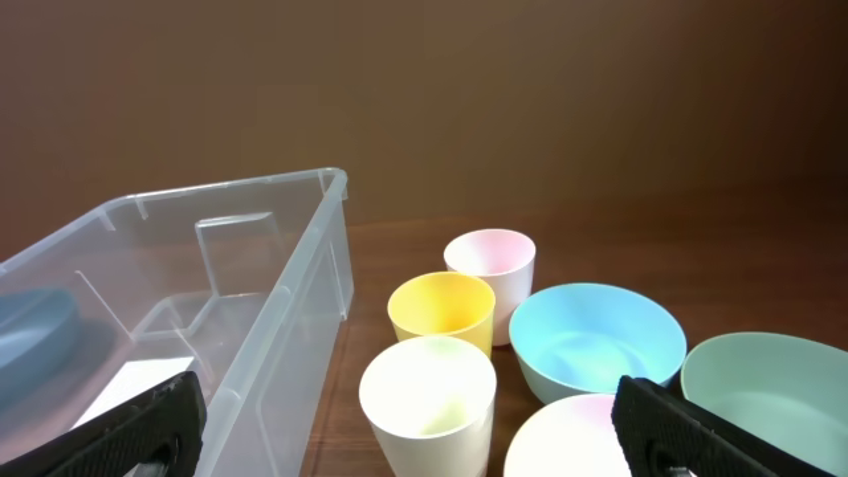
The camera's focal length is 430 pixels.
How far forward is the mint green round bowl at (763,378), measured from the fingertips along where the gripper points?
around 15.3 centimeters

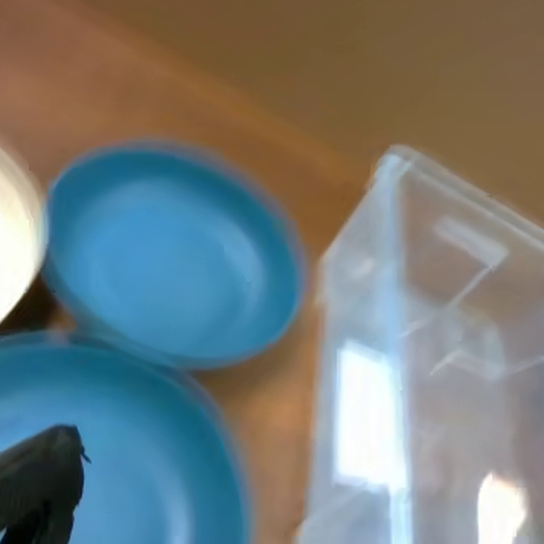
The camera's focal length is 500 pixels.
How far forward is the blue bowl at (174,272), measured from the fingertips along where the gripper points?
around 29.8 centimeters

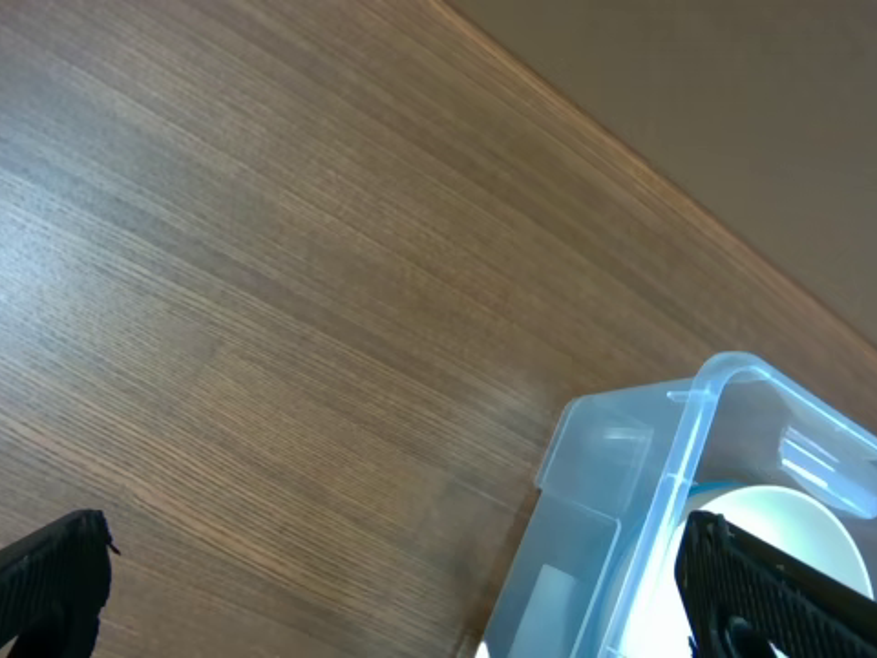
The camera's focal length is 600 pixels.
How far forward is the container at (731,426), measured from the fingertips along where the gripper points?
around 20.7 centimeters

